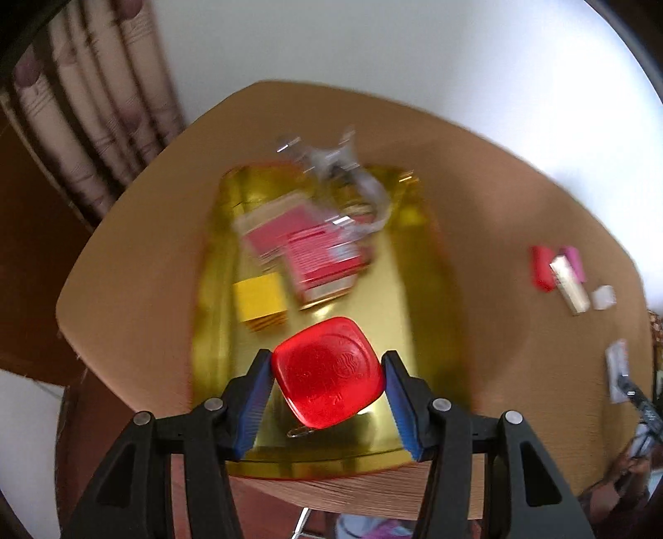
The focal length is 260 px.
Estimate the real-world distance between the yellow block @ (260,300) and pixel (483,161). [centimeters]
39.7 centimeters

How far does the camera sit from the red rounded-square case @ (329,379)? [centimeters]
10.7 centimeters

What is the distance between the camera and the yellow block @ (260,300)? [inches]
6.7 inches

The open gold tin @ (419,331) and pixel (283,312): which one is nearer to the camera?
pixel (283,312)

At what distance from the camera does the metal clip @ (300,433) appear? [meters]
0.167 meters

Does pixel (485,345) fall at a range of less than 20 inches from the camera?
yes

